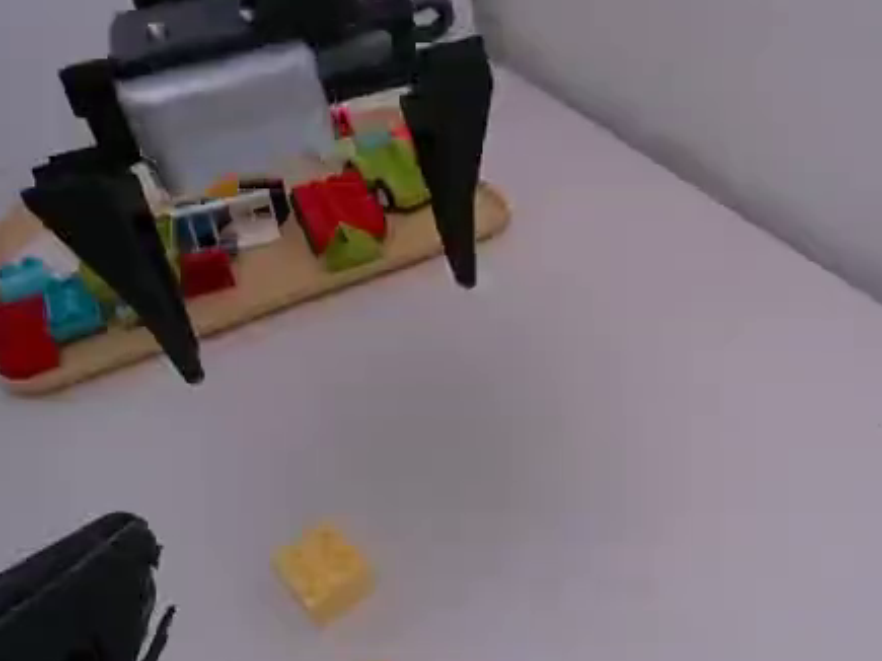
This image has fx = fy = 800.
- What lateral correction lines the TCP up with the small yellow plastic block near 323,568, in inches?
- Just about 3.9 inches to the left.
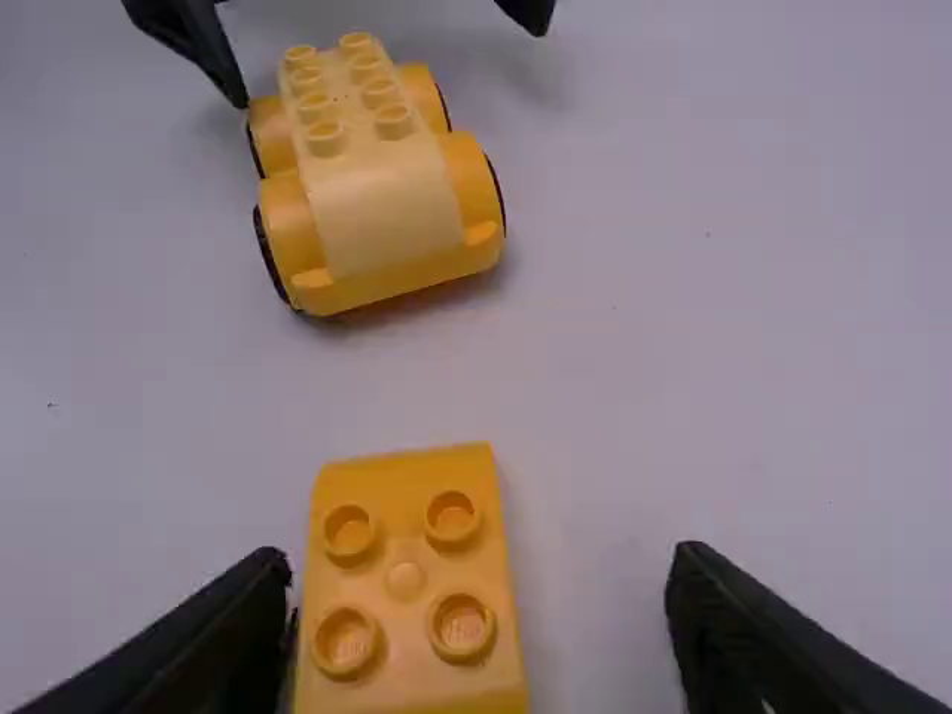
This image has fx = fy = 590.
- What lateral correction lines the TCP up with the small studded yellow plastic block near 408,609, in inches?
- Just about 0.4 inches to the left.
